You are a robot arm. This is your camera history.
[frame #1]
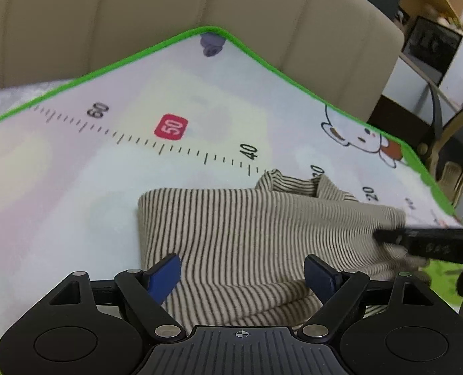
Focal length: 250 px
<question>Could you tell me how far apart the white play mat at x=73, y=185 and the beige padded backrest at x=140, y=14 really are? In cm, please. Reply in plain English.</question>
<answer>The distance of the white play mat at x=73, y=185 from the beige padded backrest at x=140, y=14 is about 31.3 centimeters.</answer>
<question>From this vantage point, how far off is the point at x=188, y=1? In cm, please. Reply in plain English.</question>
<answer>From the viewpoint of this photo, the point at x=188, y=1 is 33.2 centimeters away.</answer>
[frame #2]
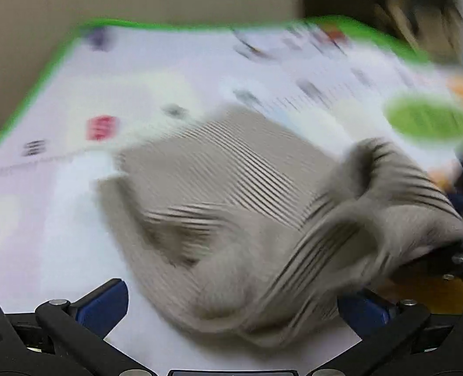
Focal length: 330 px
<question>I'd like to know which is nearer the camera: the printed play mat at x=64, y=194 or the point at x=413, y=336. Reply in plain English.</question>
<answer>In the depth comparison of the printed play mat at x=64, y=194 and the point at x=413, y=336, the closer one is the point at x=413, y=336.</answer>
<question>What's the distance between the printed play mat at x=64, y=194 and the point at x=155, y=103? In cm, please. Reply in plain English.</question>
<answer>Going straight from the printed play mat at x=64, y=194 to the point at x=155, y=103 covers 19.2 centimeters.</answer>
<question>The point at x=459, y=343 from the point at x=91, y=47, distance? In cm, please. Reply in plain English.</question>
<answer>The Euclidean distance from the point at x=459, y=343 to the point at x=91, y=47 measures 59.2 centimeters.</answer>
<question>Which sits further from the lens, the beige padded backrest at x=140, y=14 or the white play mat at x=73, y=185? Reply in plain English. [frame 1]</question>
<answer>Checking the white play mat at x=73, y=185 against the beige padded backrest at x=140, y=14, the farther from the camera turns out to be the beige padded backrest.</answer>
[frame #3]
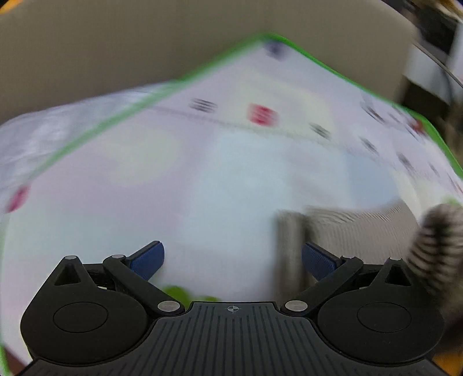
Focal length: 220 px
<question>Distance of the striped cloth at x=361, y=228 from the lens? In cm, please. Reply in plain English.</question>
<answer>Along the camera's viewing axis, the striped cloth at x=361, y=228 is 20.4 centimeters out.</answer>
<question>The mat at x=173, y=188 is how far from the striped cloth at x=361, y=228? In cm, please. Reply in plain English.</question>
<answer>In the real scene, the striped cloth at x=361, y=228 and the mat at x=173, y=188 are separated by 20.9 centimeters, point to point.</answer>
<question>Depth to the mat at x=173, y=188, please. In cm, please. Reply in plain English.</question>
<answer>The camera is separated from the mat at x=173, y=188 by 22.4 centimeters.</answer>
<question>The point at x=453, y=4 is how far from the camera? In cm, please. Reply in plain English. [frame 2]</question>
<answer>The distance from the camera to the point at x=453, y=4 is 93.8 centimeters.</answer>
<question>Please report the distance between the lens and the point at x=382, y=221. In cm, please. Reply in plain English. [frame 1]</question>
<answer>The distance between the lens and the point at x=382, y=221 is 23.3 centimeters.</answer>
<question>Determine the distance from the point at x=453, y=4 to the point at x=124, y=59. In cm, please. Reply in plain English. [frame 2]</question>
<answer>Measured point to point, the point at x=453, y=4 and the point at x=124, y=59 are 126.9 centimeters apart.</answer>
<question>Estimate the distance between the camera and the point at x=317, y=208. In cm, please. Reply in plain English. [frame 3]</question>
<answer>The z-distance from the camera to the point at x=317, y=208 is 22.8 centimeters.</answer>
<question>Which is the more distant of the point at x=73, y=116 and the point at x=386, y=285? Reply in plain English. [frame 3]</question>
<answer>Between the point at x=73, y=116 and the point at x=386, y=285, the more distant from the lens is the point at x=73, y=116.</answer>
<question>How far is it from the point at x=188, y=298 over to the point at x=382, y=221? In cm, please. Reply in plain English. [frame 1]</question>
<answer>The distance separating the point at x=188, y=298 and the point at x=382, y=221 is roughly 21.5 centimeters.</answer>
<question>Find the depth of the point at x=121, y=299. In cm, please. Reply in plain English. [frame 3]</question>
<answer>From where the picture was taken, the point at x=121, y=299 is about 6.0 centimeters away.</answer>
